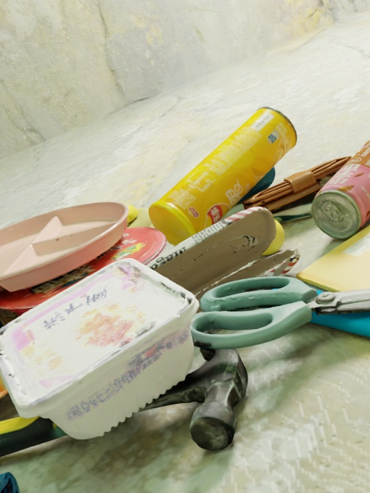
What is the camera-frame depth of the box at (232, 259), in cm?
62.9
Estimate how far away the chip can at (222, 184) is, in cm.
82.8
